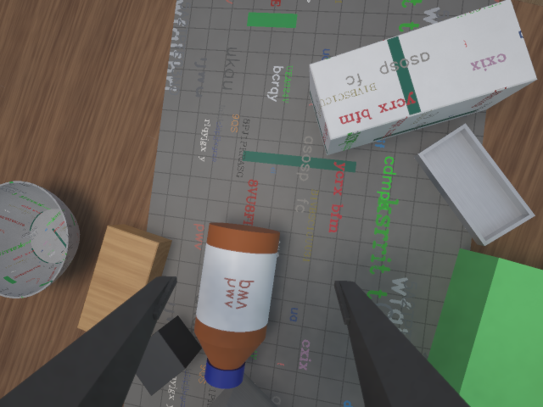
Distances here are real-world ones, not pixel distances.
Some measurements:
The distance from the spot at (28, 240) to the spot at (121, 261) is 11.4 cm.
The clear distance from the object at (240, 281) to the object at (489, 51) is 7.4 cm.
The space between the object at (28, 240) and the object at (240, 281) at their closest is 11.2 cm.
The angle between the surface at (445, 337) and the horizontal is 90 deg.
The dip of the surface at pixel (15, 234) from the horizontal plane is 53 deg.
